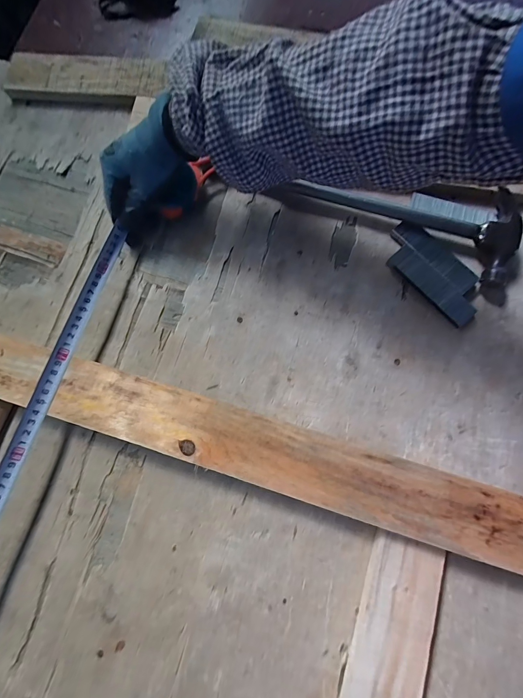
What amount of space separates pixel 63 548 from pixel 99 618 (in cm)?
7.0

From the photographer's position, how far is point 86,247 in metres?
0.391

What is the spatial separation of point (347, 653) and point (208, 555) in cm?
14.4

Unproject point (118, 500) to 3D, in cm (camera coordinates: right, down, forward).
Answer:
(-14.2, 15.0, 32.3)

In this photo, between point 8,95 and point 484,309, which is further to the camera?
point 8,95

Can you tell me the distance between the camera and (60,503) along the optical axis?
12.76 inches

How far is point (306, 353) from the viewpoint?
0.351 m

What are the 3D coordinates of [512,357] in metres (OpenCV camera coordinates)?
(0.265, 0.009, 0.345)

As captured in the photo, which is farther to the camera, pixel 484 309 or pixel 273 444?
pixel 484 309

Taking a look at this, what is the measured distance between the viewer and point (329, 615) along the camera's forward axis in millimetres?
289

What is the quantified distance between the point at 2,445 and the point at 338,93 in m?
0.435

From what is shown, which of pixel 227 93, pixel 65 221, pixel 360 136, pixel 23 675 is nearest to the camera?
pixel 360 136

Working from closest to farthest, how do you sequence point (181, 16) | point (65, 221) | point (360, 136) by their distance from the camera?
point (360, 136) → point (65, 221) → point (181, 16)

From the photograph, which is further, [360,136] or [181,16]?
[181,16]

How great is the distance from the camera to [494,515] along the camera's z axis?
0.923 feet

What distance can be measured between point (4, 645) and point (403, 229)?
1.873 feet

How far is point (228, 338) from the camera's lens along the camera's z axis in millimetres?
358

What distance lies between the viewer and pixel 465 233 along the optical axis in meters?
0.366

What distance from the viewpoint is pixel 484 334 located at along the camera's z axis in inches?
13.81

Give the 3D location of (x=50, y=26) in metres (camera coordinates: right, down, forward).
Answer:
(-0.305, -0.465, 0.469)

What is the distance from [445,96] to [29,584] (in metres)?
0.507

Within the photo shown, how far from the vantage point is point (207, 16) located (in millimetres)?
458

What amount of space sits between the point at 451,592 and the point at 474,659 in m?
0.050
